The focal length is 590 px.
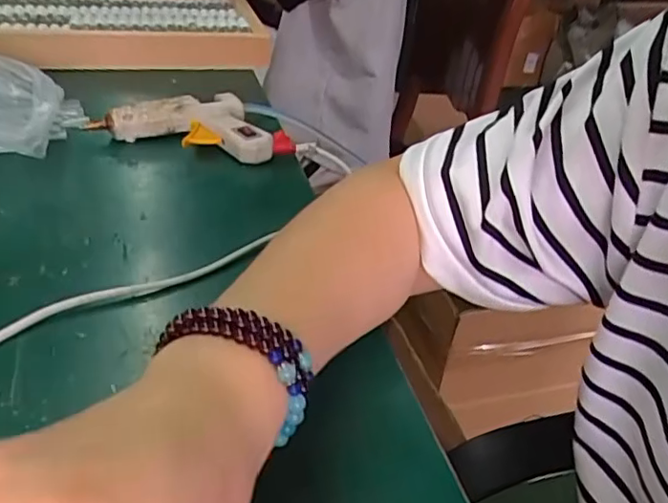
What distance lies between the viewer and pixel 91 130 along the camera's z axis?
0.510 metres

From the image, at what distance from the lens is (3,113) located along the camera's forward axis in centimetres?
47.5

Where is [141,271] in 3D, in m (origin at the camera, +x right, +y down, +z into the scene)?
(-0.118, 0.012, 0.365)

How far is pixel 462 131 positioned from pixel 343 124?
777mm

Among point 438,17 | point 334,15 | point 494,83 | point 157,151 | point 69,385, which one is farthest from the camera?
point 438,17

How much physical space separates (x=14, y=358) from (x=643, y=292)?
294 millimetres

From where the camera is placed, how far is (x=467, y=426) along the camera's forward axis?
96.7 centimetres

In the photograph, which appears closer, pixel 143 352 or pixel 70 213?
pixel 143 352

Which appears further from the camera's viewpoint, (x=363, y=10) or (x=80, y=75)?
(x=363, y=10)

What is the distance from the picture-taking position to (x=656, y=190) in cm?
23.9

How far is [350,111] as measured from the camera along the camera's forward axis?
106.0cm

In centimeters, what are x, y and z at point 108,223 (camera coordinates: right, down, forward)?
(-15.0, -1.9, 39.6)

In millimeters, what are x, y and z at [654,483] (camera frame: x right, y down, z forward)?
(142, 103, 260)

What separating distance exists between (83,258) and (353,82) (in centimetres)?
73.6

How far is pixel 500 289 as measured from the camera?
0.312m

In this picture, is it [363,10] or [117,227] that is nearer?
[117,227]

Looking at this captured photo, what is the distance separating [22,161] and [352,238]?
1.038 ft

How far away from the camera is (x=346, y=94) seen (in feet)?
3.399

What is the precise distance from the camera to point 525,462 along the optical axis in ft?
1.461

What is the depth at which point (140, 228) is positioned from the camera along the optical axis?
15.80 inches

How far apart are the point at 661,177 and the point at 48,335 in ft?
0.983

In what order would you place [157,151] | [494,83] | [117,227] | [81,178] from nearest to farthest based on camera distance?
1. [117,227]
2. [81,178]
3. [157,151]
4. [494,83]

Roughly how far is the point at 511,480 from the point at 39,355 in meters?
0.335
